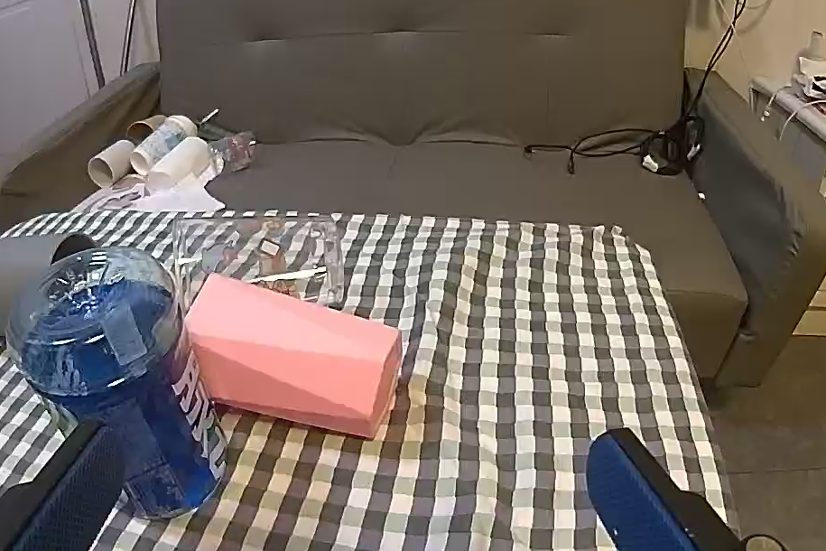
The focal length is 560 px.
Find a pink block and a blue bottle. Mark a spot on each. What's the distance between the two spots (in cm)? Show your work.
Pink block: pixel (275, 354), depth: about 23.4 cm
Blue bottle: pixel (95, 334), depth: about 17.5 cm
Gap in the image plane: about 5.7 cm
Depth gap = 23.4 - 17.5 = 5.9 cm
Straight-line distance = sqrt(gap in the image plane^2 + depth gap^2) = sqrt(5.7^2 + 5.9^2) = 8.2 cm
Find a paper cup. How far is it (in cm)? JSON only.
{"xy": [115, 158], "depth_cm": 106.0}
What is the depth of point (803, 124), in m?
0.79
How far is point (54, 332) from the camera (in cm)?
17.6
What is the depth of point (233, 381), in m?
0.24
